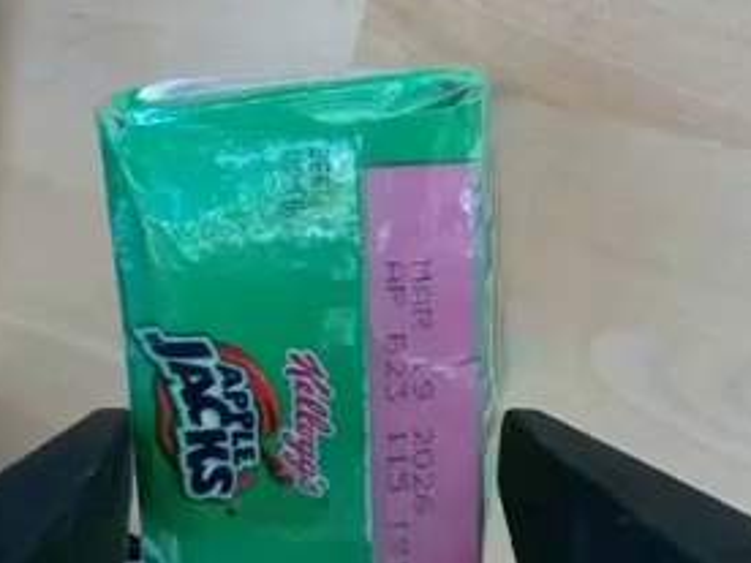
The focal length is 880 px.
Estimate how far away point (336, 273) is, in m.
0.096
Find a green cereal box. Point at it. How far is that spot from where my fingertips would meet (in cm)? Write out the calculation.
Where the fingertips would meet: at (329, 452), depth ≈ 11.0 cm
Green cereal box: at (300, 186), depth ≈ 9.6 cm
Forward = object depth - fingertip depth = 9.6 - 11.0 = -1.4 cm
Right of the fingertips ≈ -0.4 cm
Down from the fingertips ≈ -3.1 cm
Total distance = √(forward² + right² + down²) = √((-1.4)² + (-0.4)² + (-3.1)²) = 3.4 cm
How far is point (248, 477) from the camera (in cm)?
10.4
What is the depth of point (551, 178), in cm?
20.4
